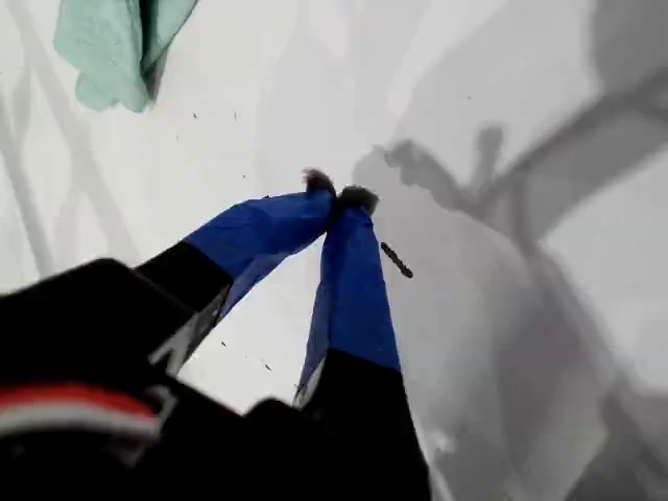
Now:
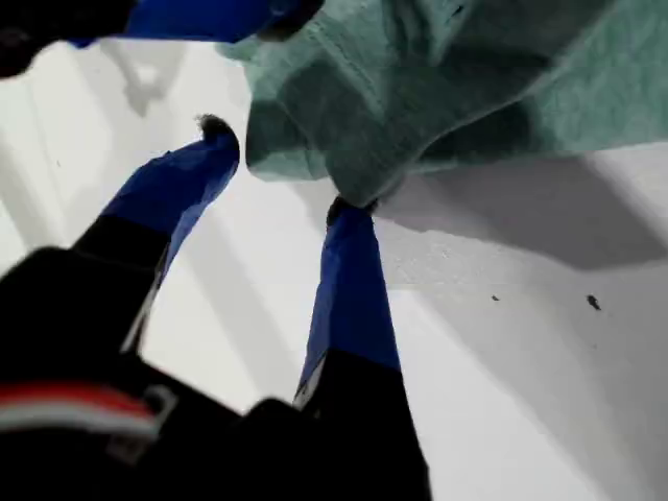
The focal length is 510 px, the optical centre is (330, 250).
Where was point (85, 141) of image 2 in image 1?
[42, 155]
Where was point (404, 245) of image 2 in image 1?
[158, 121]
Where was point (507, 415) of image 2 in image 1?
[206, 202]
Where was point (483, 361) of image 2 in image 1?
[192, 171]
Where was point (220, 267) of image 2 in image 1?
[97, 202]
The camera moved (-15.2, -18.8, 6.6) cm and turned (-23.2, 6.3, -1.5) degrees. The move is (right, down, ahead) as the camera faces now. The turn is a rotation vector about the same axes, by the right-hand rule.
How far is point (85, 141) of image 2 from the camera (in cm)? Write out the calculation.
Match in image 1: (42, 155)
Lens distortion: small
Without the rotation = (42, 155) rotated by (23.2, -6.3, 1.5) degrees = (-99, -123)
Parallax in y = -123 - 141 = -264 px
Pixels from centre = -123 - 250 = -373 px
Depth = (focal length * move down - pixels from centre * move ahead) / parallax = (510 * (-18.8) - (-373) * 6.6) / (-264) = (-9588 - (-2461.8)) / (-264) = -7126.2 / (-264) = 27.0 cm
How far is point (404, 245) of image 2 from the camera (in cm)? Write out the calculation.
Match in image 1: (158, 121)
Lens distortion: small
Without the rotation = (158, 121) rotated by (23.2, -6.3, 1.5) degrees = (51, -163)
Parallax in y = -163 - 245 = -408 px
Pixels from centre = -163 - 250 = -413 px
Depth = (focal length * move down - pixels from centre * move ahead) / parallax = (510 * (-18.8) - (-413) * 6.6) / (-408) = (-9588 - (-2725.8)) / (-408) = -6862.2 / (-408) = 16.8 cm
